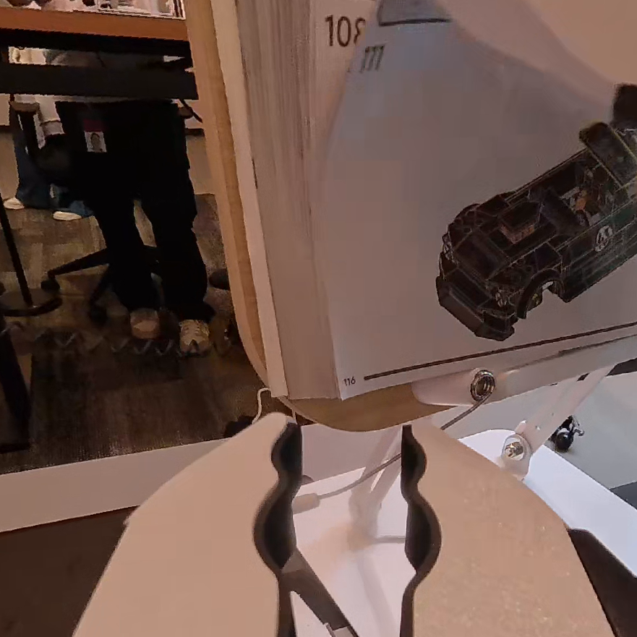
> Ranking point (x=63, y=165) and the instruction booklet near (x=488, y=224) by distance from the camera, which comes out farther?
Point (x=63, y=165) is further.
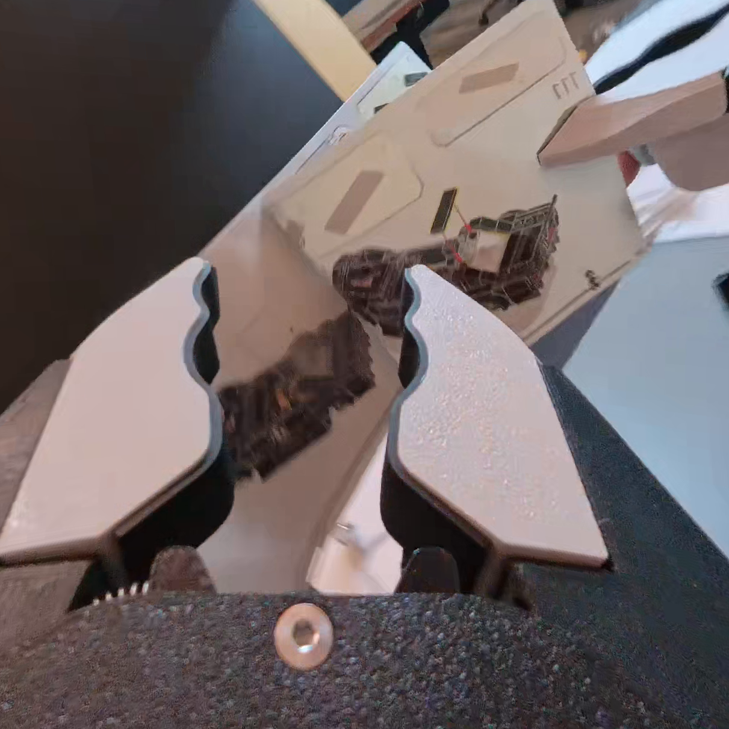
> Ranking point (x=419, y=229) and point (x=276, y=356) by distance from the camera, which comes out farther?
Point (x=276, y=356) is further.
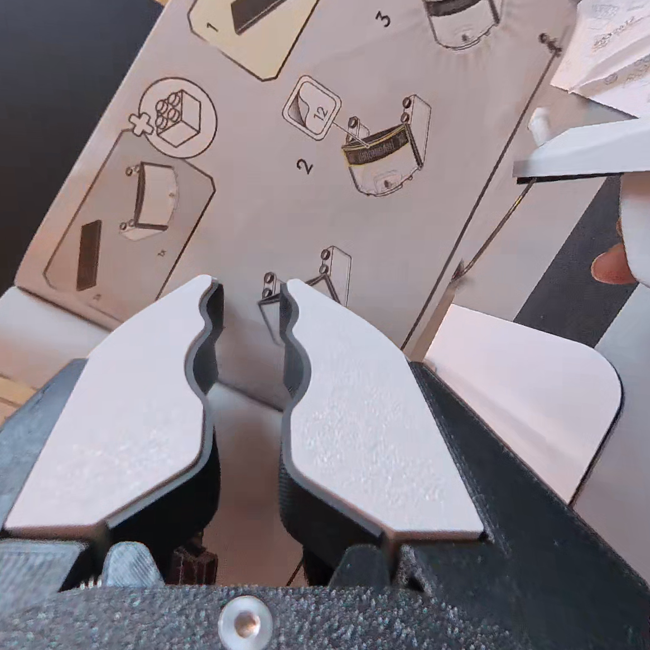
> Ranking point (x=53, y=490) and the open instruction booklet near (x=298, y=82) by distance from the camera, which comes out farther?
The open instruction booklet near (x=298, y=82) is further.
